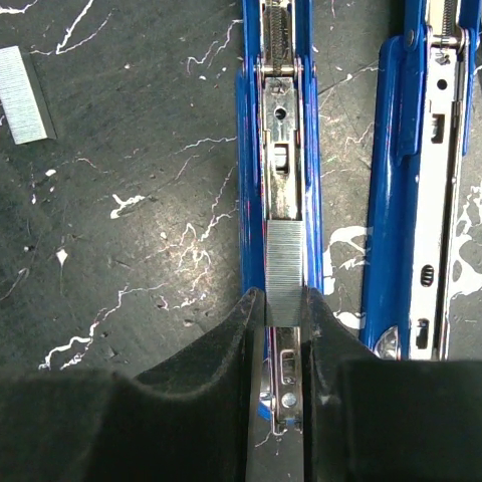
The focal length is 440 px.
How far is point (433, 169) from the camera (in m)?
0.161
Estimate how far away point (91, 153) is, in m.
0.175
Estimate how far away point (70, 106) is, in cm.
17.1
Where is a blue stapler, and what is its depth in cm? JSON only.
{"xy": [427, 60], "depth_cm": 15.1}
